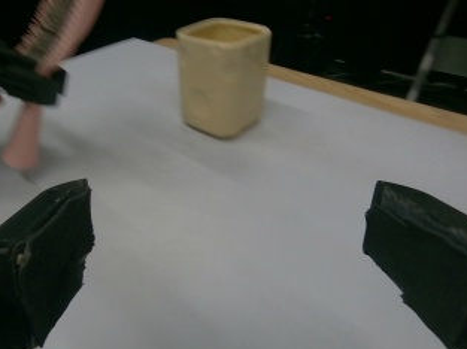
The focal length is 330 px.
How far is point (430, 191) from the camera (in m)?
0.301
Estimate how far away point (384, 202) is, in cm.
8.4
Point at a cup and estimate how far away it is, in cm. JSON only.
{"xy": [223, 43], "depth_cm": 30.7}
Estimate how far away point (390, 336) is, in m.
0.201
